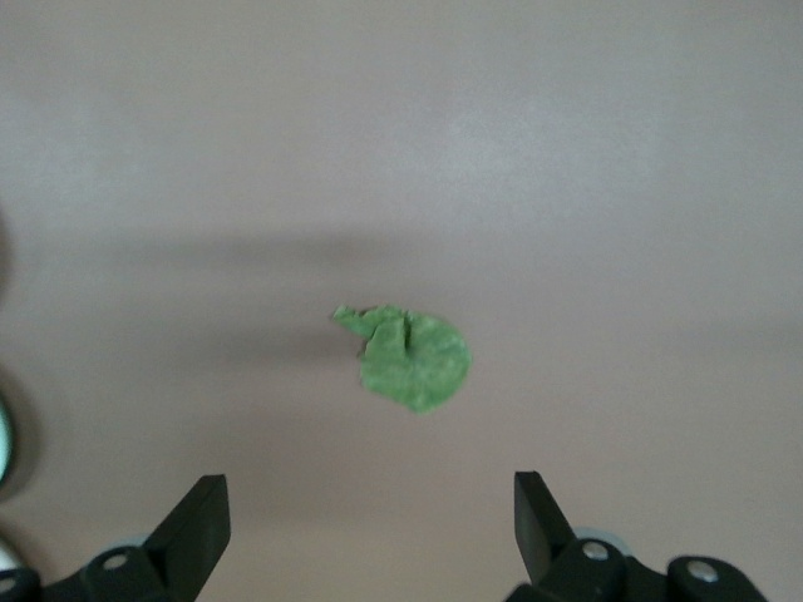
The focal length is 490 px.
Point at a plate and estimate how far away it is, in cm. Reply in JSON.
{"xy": [6, 439], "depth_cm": 51.0}
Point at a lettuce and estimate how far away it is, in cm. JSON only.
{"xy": [409, 359], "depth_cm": 49.4}
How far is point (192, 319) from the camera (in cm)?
49.5
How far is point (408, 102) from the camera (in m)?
0.445
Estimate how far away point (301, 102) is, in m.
0.448
